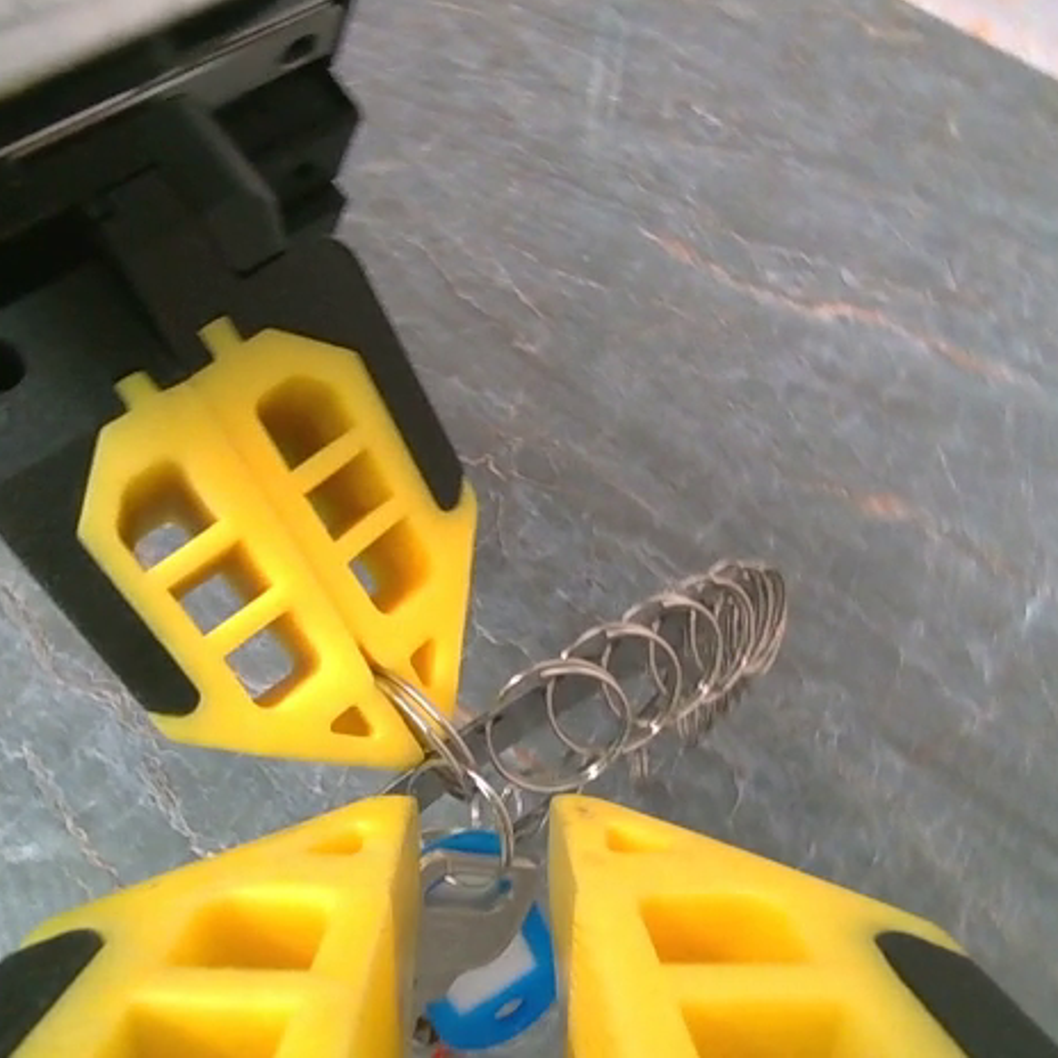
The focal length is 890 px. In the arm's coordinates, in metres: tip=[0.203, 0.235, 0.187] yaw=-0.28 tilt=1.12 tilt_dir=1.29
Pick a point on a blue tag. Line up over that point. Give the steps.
Blue tag: at (479, 1018)
Spot straight below the gripper: (486, 959)
Error right in the image ≈ -0.001 m
Error up in the image ≈ -0.007 m
Image right, in the arm's axes = (cos(yaw), sin(yaw)) = (cos(-0.28), sin(-0.28)) = (0.961, -0.276)
Image up, in the arm's axes = (-sin(yaw), cos(yaw)) = (0.276, 0.961)
Move = error right × image right + error up × image up = -0.001 × (0.961, -0.276) + (-0.007) × (0.276, 0.961) = (-0.003, -0.006) m
Goal = tip + move = (0.203, 0.235) + (-0.003, -0.006) = (0.200, 0.229) m
Length of the move = √((-0.003)² + (-0.006)²) = 0.007 m
Lined up to begin with (within 0.02 m)? 0.007 < 0.02, so yes
